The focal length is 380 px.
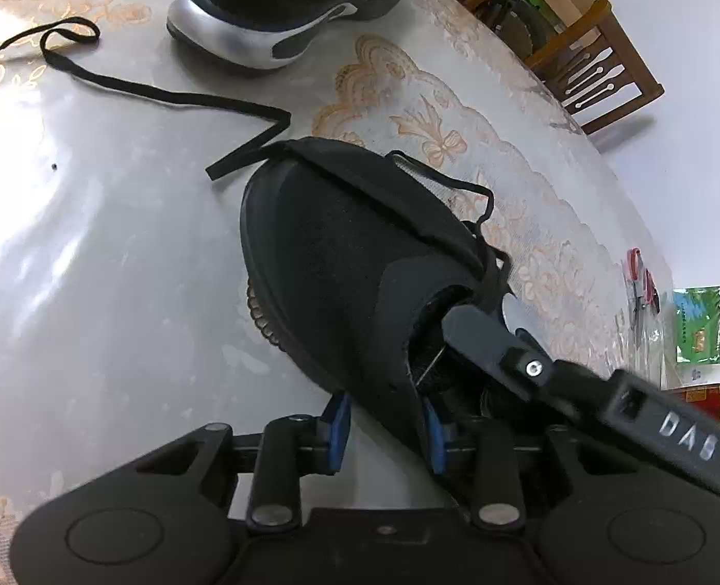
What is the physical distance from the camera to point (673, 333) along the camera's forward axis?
0.67 metres

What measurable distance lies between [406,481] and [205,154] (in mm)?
220

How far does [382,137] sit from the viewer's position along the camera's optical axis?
26.6 centimetres

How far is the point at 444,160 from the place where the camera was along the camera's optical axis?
301 millimetres

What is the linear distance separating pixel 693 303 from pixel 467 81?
79.2 centimetres

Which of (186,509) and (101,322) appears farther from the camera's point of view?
(101,322)

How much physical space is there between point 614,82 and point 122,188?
4.201 feet

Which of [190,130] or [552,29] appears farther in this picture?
[552,29]

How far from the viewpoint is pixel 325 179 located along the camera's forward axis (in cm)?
14.6

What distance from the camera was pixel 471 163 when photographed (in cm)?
32.3

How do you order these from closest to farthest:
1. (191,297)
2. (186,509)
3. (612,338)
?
1. (186,509)
2. (191,297)
3. (612,338)

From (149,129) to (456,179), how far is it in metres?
0.24

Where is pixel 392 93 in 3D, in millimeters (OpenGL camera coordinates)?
(25, 165, -286)

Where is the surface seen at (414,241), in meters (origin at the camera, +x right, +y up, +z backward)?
(0.023, 0.022, -0.162)

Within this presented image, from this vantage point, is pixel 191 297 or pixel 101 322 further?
pixel 191 297

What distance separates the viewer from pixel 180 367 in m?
0.16

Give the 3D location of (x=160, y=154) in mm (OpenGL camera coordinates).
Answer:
(-105, 72, -173)

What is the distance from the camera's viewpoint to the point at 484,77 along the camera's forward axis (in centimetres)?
39.0

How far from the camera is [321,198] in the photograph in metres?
0.14

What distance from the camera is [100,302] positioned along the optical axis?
0.472 feet

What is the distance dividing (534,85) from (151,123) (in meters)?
0.54

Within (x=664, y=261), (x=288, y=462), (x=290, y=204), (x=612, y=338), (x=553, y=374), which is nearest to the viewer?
(x=288, y=462)
